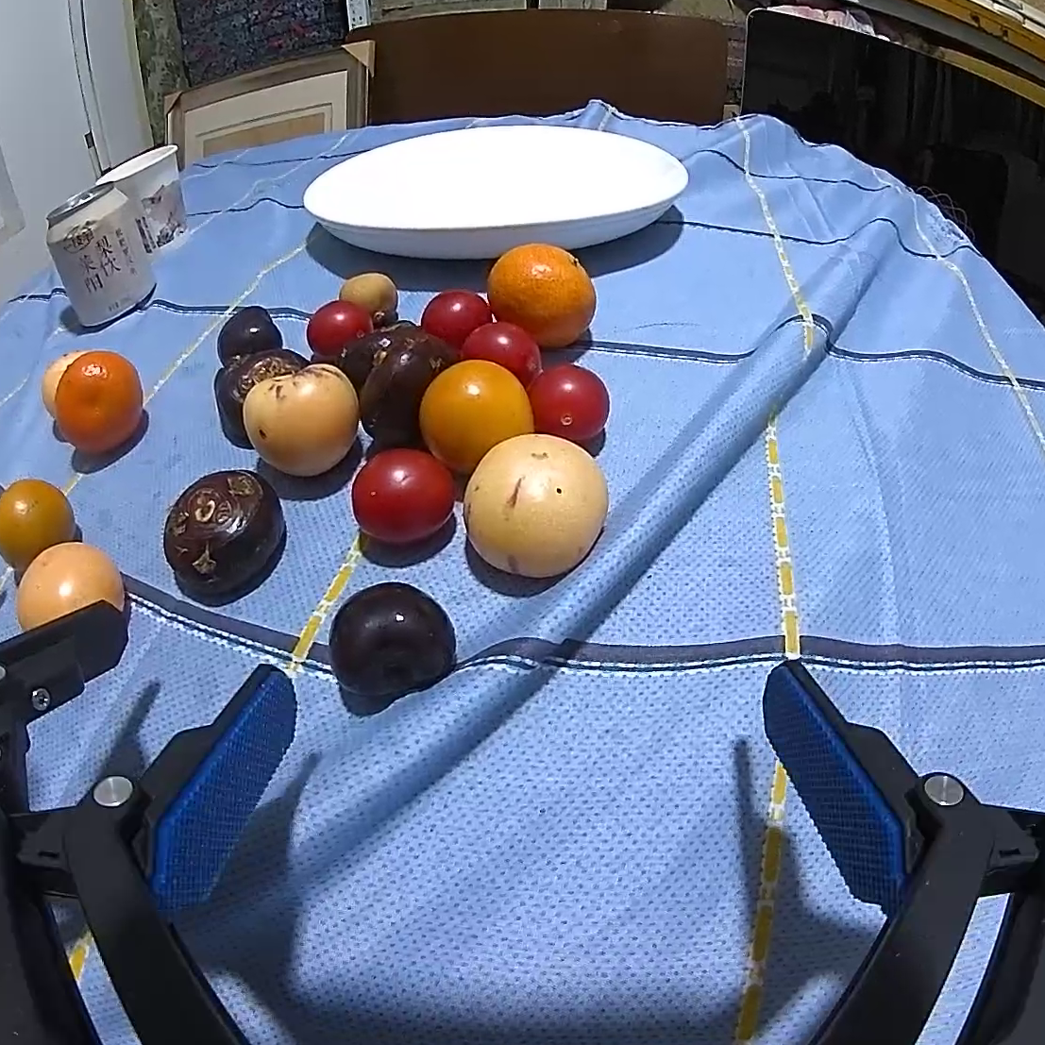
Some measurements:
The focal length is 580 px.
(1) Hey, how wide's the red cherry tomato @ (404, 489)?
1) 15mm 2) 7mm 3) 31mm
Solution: 3
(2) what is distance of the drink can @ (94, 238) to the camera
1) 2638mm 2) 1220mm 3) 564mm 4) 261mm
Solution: 4
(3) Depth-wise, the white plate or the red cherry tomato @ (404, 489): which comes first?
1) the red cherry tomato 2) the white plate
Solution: 1
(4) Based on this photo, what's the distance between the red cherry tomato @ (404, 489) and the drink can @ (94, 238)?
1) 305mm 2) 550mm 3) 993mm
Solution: 1
